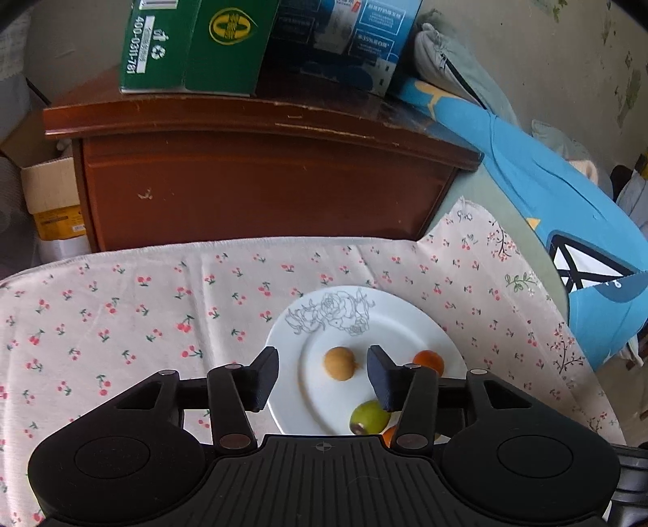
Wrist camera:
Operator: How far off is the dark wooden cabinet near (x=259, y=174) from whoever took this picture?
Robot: I'd estimate 0.274 meters.
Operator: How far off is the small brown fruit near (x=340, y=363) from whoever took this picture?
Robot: I'd estimate 0.242 meters.
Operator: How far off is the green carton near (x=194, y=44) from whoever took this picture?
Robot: I'd estimate 0.154 meters.
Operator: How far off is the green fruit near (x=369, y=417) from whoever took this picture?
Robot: I'd estimate 0.204 meters.
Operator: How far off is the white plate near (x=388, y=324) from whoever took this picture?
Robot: I'd estimate 0.306 meters.
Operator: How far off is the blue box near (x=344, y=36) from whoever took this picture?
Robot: I'd estimate 0.364 meters.
